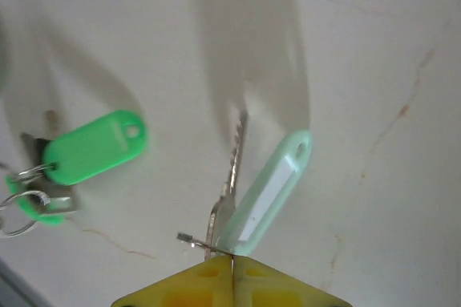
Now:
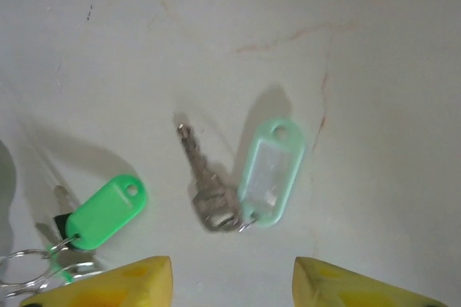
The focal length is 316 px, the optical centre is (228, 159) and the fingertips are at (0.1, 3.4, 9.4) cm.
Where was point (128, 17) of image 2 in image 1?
out of view
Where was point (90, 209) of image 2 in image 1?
[78, 140]
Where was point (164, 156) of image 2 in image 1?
[182, 102]
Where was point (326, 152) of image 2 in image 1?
[393, 149]
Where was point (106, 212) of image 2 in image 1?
[95, 146]
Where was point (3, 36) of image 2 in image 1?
out of view
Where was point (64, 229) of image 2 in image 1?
[41, 154]
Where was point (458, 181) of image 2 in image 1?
out of view
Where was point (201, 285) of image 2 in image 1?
[187, 255]
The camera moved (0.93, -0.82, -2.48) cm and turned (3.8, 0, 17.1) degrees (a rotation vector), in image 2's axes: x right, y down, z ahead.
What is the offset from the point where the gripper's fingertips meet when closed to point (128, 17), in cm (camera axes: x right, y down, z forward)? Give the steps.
In image 1: out of view, so can't triangulate
Depth by eye ≈ 13.8 cm
Right of the camera = (x - centre x) * depth / focal length = (128 - 228) * 13.8 / 316 = -4.4 cm
Down from the camera = (y - centre y) * depth / focal length = (17 - 159) * 13.8 / 316 = -6.2 cm
Offset = (right, down, depth) - fingertips = (-4.4, -6.2, 13.8) - (0.1, 3.4, 9.4) = (-4.5, -9.6, 4.4) cm
Between the fingers? no
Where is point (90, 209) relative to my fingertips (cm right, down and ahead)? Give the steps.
In image 1: (78, 140)
Lens distortion: small
Corrected for the turn = (78, 140) rotated by (-3.8, 0, -17.1) degrees = (82, 206)
Shift in x = 82 - 90 = -8 px, too small to triangulate
Depth by eye ≈ 16.8 cm
Right of the camera = (x - centre x) * depth / focal length = (90 - 228) * 16.8 / 316 = -7.3 cm
Down from the camera = (y - centre y) * depth / focal length = (209 - 159) * 16.8 / 316 = 2.7 cm
Offset = (right, down, depth) - fingertips = (-7.3, 2.7, 16.8) - (0.1, 3.4, 9.4) = (-7.4, -0.7, 7.4) cm
Between the fingers? no
